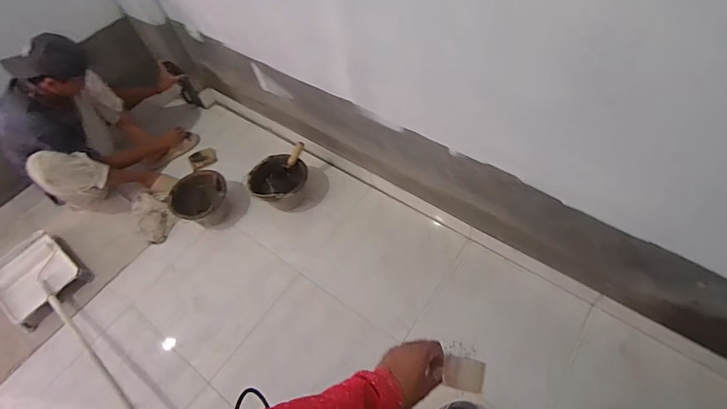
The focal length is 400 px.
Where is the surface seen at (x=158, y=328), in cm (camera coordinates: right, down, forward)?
(-78.6, 47.8, 160.6)

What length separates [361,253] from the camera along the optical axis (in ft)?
5.608

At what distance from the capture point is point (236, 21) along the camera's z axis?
1647mm

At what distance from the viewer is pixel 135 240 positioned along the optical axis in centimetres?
181.5

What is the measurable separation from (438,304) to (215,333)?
0.855 metres

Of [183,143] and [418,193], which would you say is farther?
[183,143]

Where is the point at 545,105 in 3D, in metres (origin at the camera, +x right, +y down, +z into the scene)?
(0.480, -0.259, 1.023)

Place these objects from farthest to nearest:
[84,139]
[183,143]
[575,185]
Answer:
[183,143] > [84,139] > [575,185]

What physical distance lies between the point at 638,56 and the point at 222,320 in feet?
5.174

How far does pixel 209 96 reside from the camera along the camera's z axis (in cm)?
224.6

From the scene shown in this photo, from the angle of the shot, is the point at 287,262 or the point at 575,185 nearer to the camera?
the point at 575,185

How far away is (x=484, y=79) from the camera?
1.057 meters

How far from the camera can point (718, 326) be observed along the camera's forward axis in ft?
4.074

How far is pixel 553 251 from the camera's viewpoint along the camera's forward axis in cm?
143.7

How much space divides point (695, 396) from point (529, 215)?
30.44 inches

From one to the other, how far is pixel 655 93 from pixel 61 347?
2.066 meters

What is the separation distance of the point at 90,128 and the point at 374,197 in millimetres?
1281

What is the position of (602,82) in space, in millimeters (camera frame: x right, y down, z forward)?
(569, -291, 920)

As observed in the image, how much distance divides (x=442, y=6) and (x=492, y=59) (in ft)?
0.616

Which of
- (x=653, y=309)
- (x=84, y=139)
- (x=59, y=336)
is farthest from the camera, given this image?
(x=84, y=139)

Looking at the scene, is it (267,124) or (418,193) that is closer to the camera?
(418,193)

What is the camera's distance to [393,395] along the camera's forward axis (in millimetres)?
525

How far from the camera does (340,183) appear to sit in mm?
1880
